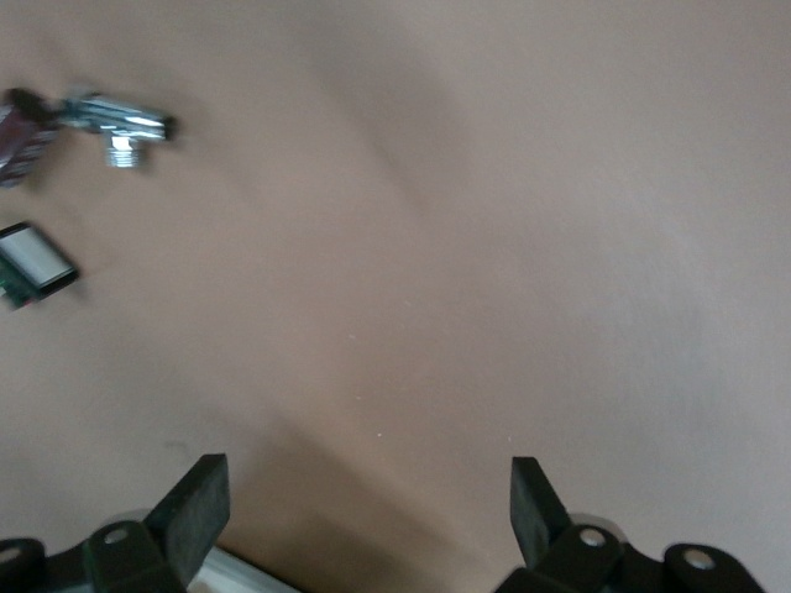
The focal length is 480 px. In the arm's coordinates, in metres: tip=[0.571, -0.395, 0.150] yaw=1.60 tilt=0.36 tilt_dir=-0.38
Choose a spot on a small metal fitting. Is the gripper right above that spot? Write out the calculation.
Small metal fitting: pixel (121, 124)
Spot straight below the gripper: (419, 299)
Gap right in the image ≈ -0.169 m
Gap up in the image ≈ 0.108 m
Image right, in the arm's axes = (cos(yaw), sin(yaw)) = (cos(1.60), sin(1.60)) = (-0.029, 1.000)
Image up, in the arm's axes = (-sin(yaw), cos(yaw)) = (-1.000, -0.029)
Move = gap right × image right + gap up × image up = -0.169 × (-0.029, 1.000) + 0.108 × (-1.000, -0.029) = (-0.103, -0.172) m
Goal = tip + move = (0.571, -0.395) + (-0.103, -0.172) = (0.468, -0.567) m
Distance to move = √((-0.103)² + (-0.172)²) = 0.200 m
Lined up (within 0.02 m)? 0.200 ≥ 0.02, so no
